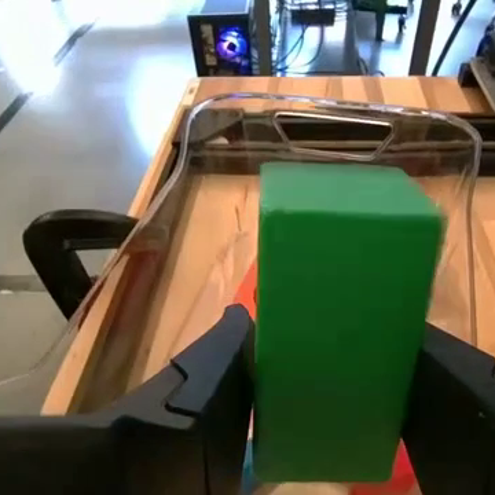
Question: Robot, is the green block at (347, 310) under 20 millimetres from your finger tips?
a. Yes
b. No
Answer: b

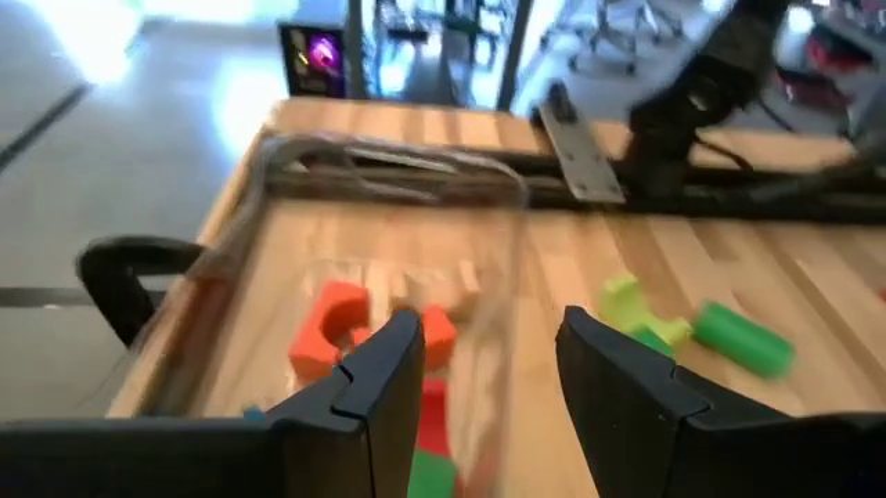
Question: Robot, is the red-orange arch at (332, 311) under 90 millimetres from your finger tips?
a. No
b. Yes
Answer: a

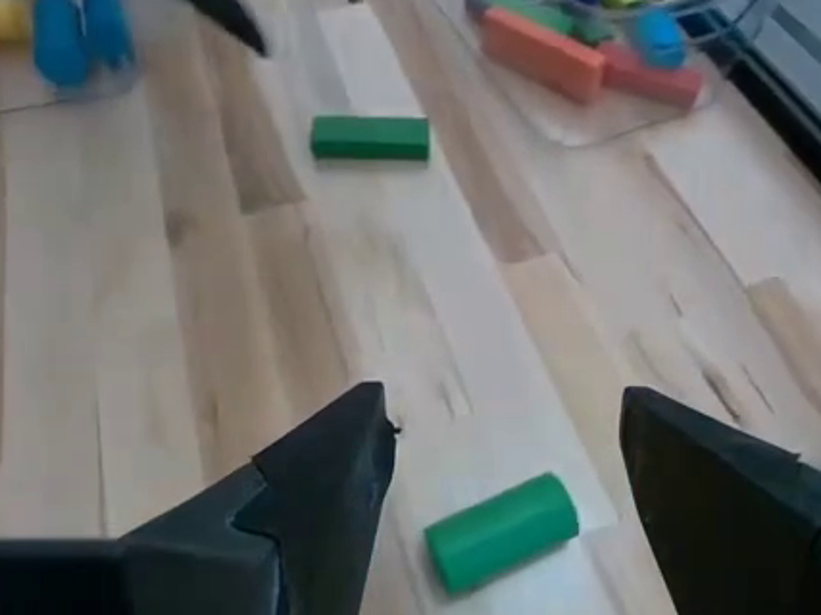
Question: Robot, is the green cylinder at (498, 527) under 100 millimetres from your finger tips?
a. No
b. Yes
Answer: a

